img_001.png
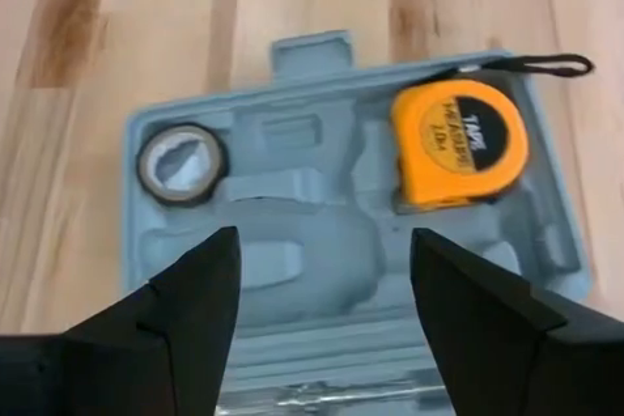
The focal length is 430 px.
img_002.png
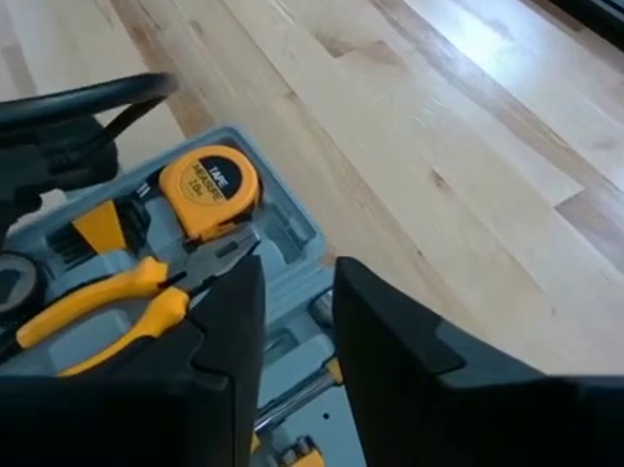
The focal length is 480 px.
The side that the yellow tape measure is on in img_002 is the left.
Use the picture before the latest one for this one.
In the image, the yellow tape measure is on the right.
